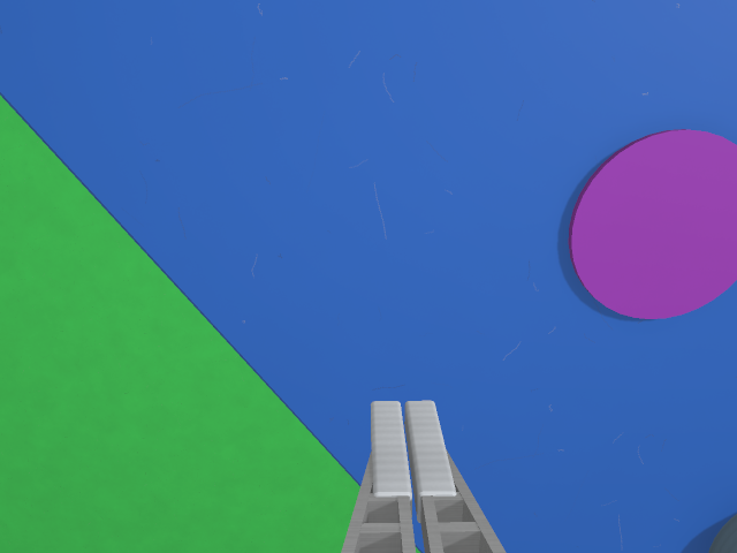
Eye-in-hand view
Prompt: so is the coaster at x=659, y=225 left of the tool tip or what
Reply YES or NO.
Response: NO.

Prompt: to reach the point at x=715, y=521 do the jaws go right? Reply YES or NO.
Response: YES.

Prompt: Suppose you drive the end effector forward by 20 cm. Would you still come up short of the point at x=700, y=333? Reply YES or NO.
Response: NO.

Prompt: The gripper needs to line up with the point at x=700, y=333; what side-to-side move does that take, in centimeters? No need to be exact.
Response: Right 16 cm.

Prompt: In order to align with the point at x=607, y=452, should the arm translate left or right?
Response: Right.

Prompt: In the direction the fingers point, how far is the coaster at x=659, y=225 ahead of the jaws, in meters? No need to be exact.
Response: About 0.12 m.

